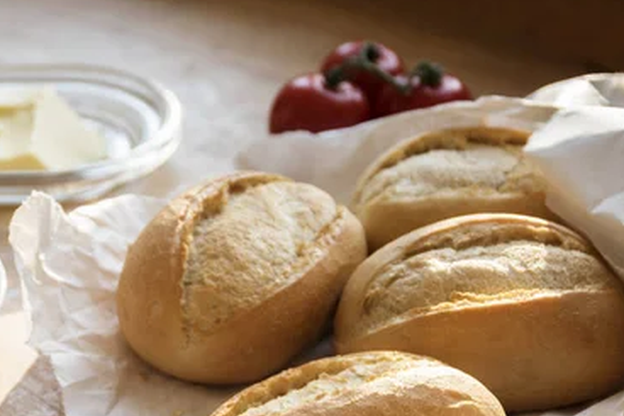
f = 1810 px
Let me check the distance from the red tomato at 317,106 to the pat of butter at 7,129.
152 millimetres.
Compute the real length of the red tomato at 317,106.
46 millimetres.
